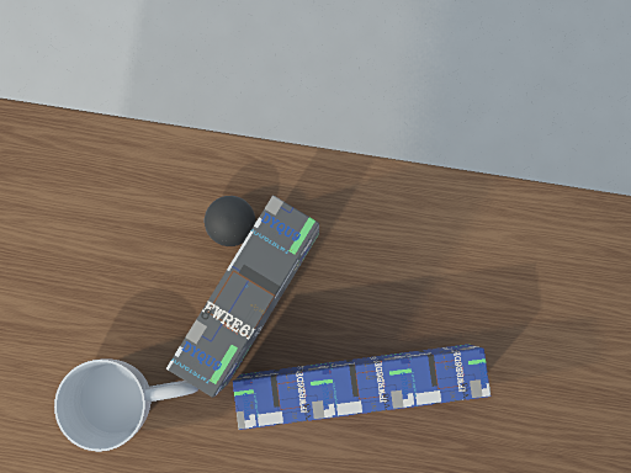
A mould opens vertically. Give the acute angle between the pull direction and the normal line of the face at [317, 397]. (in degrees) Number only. 0
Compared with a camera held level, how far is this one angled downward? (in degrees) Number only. 85
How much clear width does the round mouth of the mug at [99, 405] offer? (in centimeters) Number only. 6.8
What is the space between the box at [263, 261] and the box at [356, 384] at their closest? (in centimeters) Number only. 0.5
